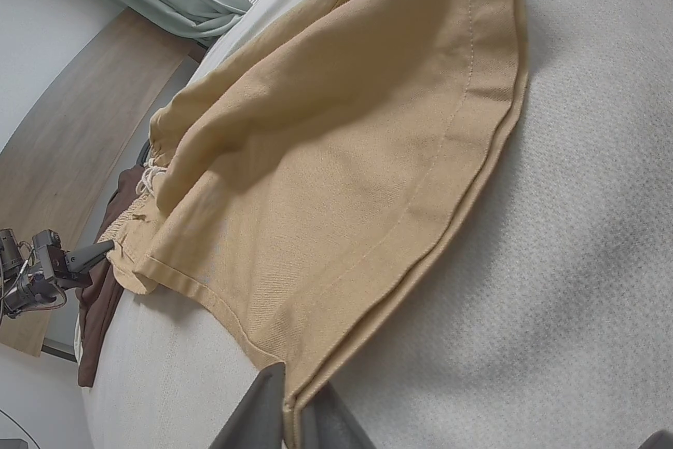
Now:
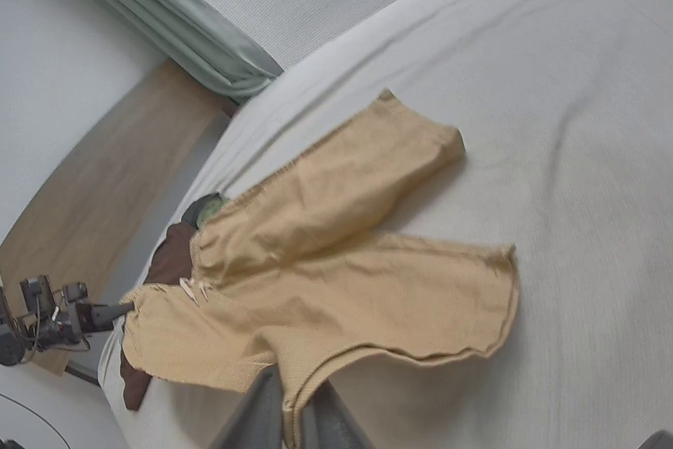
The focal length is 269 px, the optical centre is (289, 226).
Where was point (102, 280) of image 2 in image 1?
[70, 248]
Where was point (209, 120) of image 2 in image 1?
[175, 66]
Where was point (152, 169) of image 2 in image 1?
[115, 124]
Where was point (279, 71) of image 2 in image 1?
[248, 5]
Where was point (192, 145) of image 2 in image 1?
[158, 95]
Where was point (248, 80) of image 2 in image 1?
[215, 19]
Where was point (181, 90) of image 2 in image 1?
[143, 38]
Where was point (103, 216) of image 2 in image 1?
[64, 179]
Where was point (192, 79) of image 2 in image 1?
[155, 26]
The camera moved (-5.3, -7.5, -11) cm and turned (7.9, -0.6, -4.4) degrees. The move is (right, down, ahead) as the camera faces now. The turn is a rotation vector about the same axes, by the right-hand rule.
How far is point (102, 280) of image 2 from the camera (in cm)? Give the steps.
Same point in image 1: (70, 248)
Lens distortion: too large to triangulate
Estimated depth ≈ 83.4 cm
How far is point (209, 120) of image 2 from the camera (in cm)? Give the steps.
Same point in image 1: (175, 66)
Lens distortion: too large to triangulate
Estimated depth ≈ 127.7 cm
